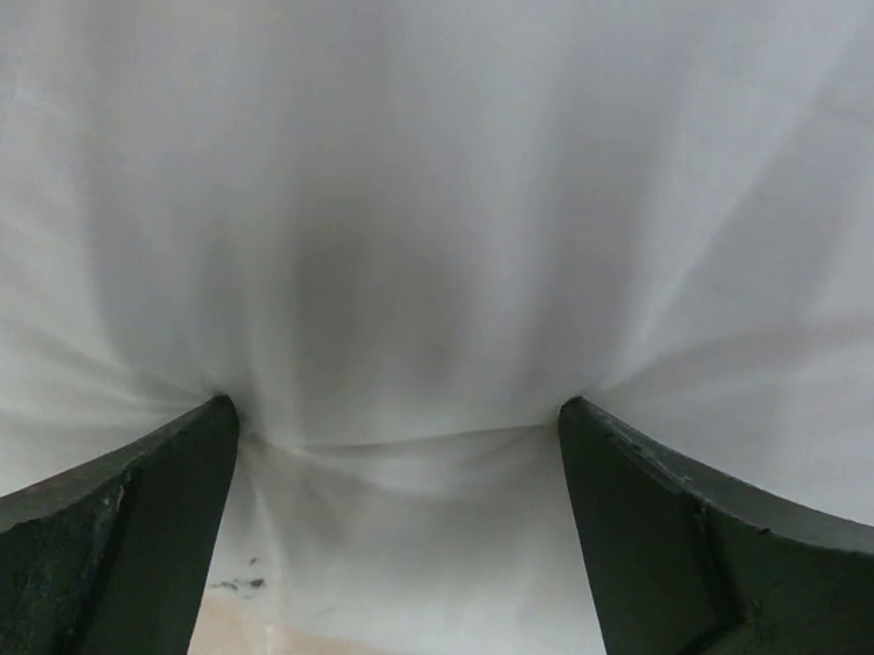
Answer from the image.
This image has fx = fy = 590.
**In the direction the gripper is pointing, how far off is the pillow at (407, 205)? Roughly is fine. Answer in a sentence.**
I'd say 15 mm.

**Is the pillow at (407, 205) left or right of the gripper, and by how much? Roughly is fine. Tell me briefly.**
About 3 mm to the right.

